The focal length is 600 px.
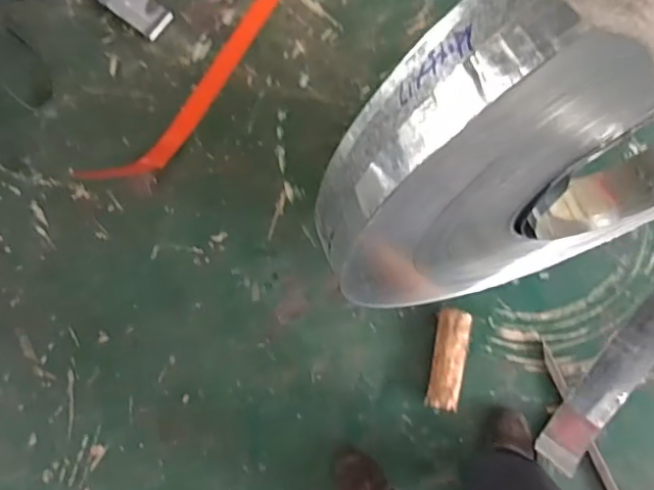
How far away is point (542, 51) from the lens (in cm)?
44.1

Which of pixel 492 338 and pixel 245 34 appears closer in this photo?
pixel 492 338

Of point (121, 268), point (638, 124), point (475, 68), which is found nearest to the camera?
point (475, 68)

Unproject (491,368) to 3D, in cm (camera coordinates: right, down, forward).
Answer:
(38.0, 28.6, 138.6)

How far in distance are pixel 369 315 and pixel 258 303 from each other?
0.271 meters

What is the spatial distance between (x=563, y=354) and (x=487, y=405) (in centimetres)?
21.3

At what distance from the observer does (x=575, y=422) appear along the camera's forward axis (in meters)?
1.320

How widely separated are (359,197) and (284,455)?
90.9cm

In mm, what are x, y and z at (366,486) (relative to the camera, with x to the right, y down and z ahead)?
(85, 520, 1286)

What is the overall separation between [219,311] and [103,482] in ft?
1.497

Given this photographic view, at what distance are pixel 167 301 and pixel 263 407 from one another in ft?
1.137

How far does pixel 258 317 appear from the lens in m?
1.441

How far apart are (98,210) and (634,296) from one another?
133.0cm

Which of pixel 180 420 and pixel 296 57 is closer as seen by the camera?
pixel 180 420

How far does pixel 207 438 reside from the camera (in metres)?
1.369

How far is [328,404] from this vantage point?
1367 mm

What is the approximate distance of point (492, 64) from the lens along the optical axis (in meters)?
0.474

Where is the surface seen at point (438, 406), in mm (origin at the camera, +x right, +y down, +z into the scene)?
(248, 360, 1327)

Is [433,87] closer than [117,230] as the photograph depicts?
Yes

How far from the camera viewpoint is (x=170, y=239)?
1498mm

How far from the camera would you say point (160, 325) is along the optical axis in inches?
56.65

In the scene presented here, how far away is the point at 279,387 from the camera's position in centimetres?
139.8

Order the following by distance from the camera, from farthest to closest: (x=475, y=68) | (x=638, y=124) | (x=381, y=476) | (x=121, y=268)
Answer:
(x=121, y=268)
(x=381, y=476)
(x=638, y=124)
(x=475, y=68)
